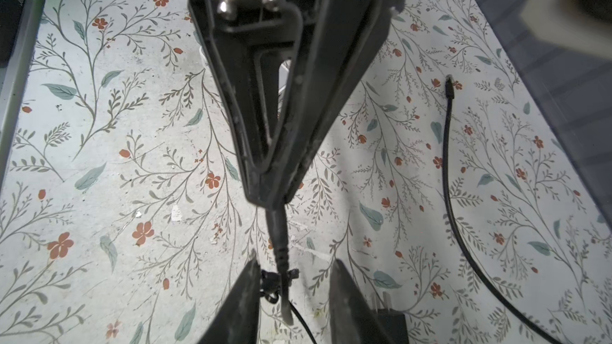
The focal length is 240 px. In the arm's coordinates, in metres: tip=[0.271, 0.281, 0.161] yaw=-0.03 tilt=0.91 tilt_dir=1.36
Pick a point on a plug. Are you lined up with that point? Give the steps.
Plug: pixel (279, 235)
Going straight down, the gripper lands at: (289, 271)
Error right in the image: about -0.006 m
Error up in the image: about 0.013 m
Image right, in the arm's axes = (cos(yaw), sin(yaw)) = (cos(-0.03), sin(-0.03)) = (1.000, -0.030)
Image up, in the arm's axes = (-sin(yaw), cos(yaw)) = (0.030, 1.000)
Move = error right * image right + error up * image up = -0.006 * (1.000, -0.030) + 0.013 * (0.030, 1.000) = (-0.006, 0.013) m
New position = tip + move = (0.271, 0.281) + (-0.006, 0.013) = (0.265, 0.294) m
Length of the move = sqrt((-0.006)^2 + 0.013^2) = 0.014 m
Lined up (within 0.02 m)? 0.014 < 0.02, so yes
